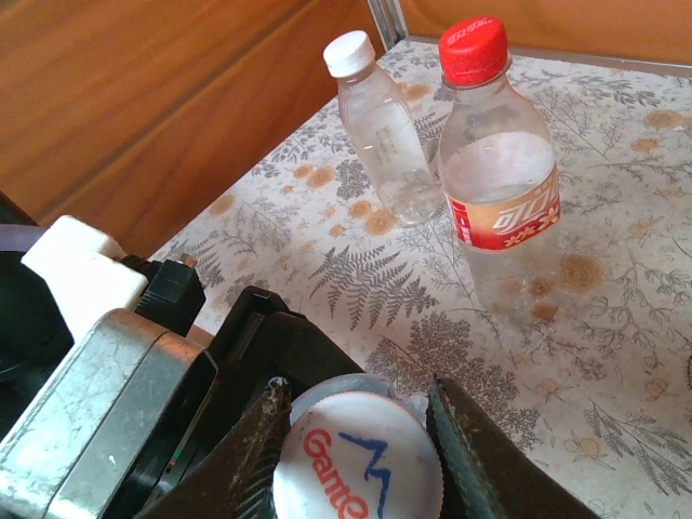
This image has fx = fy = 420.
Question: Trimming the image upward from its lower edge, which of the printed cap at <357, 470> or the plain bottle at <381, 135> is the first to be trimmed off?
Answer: The printed cap.

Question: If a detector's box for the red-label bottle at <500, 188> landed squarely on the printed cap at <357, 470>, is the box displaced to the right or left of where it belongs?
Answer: Left.

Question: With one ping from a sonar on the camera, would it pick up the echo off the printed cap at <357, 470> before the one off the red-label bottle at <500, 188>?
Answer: Yes.

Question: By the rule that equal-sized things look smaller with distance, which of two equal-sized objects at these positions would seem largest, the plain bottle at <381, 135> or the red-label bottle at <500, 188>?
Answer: The red-label bottle.

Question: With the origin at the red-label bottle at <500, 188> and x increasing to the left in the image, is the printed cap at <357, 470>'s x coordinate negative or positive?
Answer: Positive.

